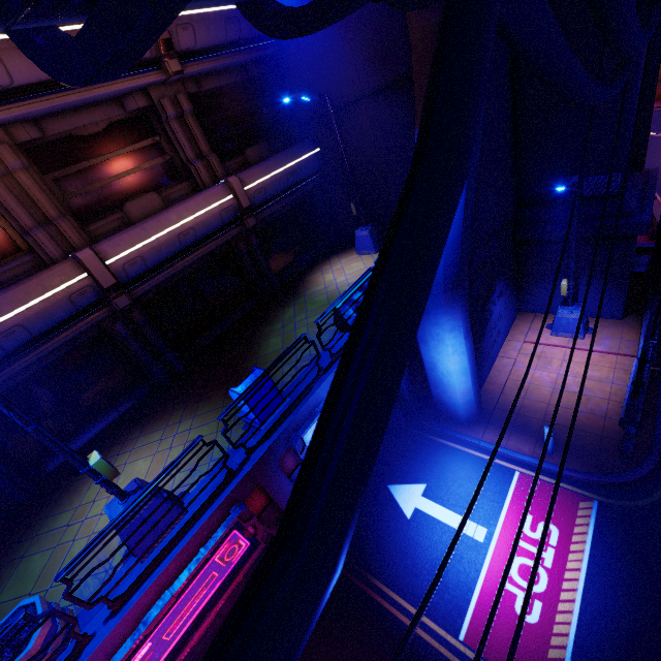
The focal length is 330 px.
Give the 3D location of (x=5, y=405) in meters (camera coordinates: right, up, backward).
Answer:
(-4.71, -1.09, -4.79)

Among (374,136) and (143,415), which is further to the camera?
(374,136)

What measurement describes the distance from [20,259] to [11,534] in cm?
672

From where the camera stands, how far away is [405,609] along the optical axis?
788cm

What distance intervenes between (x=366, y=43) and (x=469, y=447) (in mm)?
13400

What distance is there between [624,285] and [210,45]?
51.8ft

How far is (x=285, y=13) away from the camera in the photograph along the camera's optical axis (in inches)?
88.4

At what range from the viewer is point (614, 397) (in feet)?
32.8

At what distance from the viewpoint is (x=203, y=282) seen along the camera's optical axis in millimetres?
12148

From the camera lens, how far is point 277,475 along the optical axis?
283 inches

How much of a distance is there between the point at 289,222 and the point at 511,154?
344 inches

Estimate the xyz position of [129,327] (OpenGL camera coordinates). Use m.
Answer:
(-6.13, 0.08, -10.09)

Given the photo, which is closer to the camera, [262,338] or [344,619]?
[344,619]

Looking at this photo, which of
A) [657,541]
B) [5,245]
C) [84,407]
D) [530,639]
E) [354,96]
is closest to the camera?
[530,639]

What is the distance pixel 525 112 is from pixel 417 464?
1171cm

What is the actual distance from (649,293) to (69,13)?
15.8 m

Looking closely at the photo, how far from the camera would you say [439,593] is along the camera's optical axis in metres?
7.91

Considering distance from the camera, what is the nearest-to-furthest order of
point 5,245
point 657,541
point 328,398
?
point 328,398, point 657,541, point 5,245

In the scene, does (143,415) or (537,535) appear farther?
(143,415)

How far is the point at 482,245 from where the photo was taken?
10.1m

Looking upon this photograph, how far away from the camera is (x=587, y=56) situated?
352 inches

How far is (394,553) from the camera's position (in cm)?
891

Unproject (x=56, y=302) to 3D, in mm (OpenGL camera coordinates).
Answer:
(-6722, 696, -8102)
